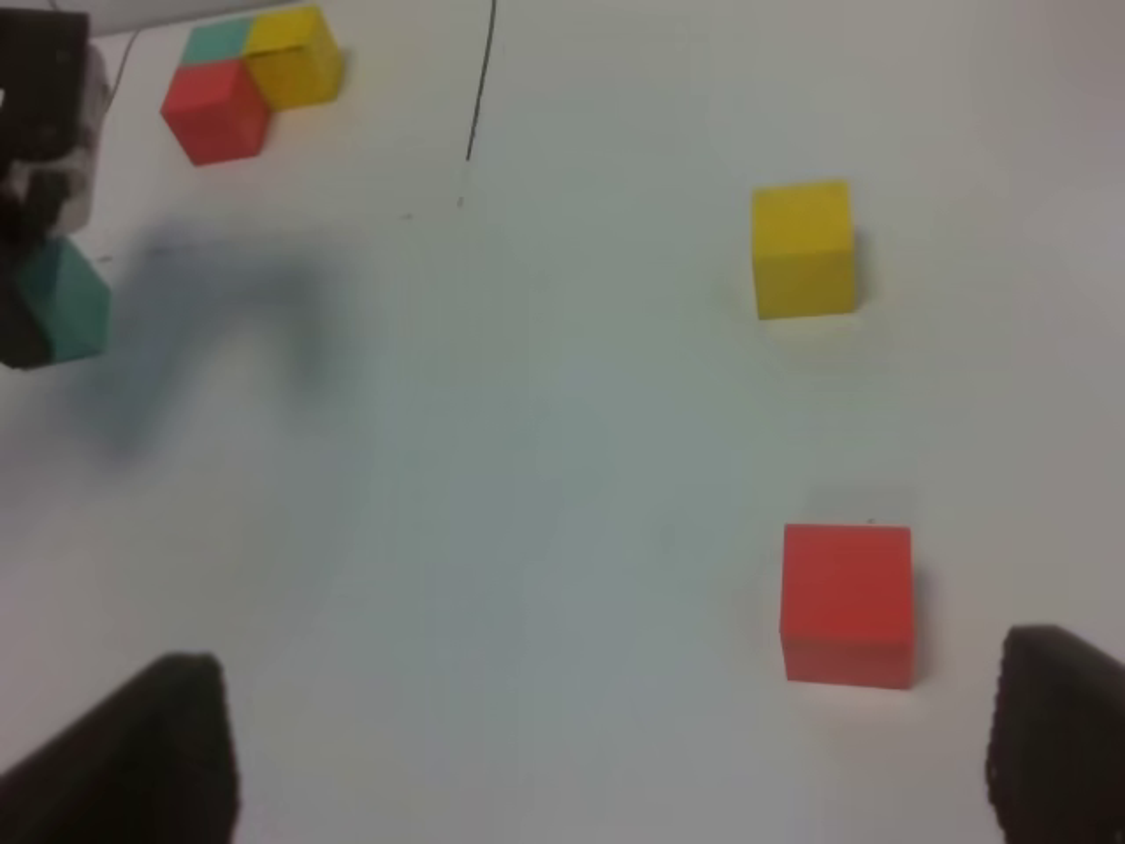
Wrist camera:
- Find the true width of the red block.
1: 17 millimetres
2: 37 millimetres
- 2
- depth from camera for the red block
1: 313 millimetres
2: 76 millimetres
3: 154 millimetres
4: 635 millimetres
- 1
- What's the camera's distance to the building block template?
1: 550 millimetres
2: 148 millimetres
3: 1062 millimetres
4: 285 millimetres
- 1
